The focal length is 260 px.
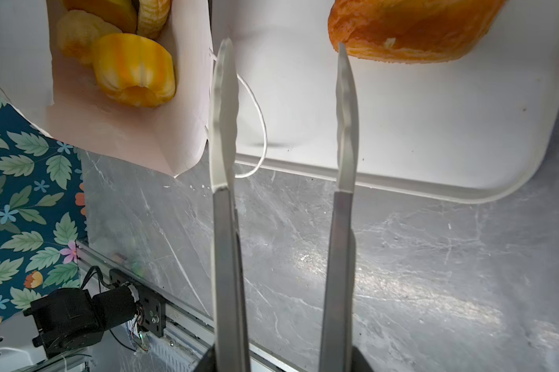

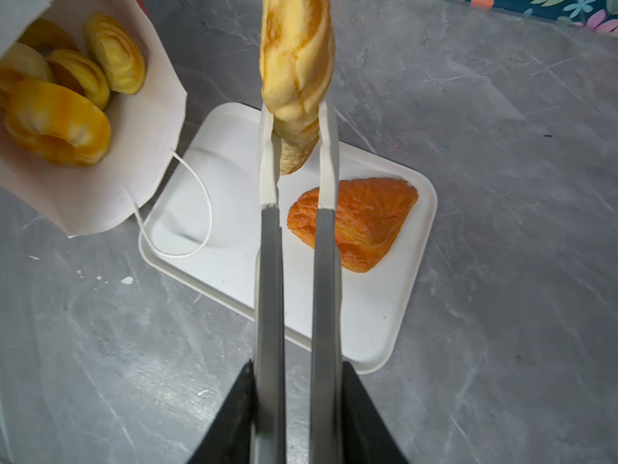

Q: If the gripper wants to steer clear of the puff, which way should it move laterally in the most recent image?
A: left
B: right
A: B
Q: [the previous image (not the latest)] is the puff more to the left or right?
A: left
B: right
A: B
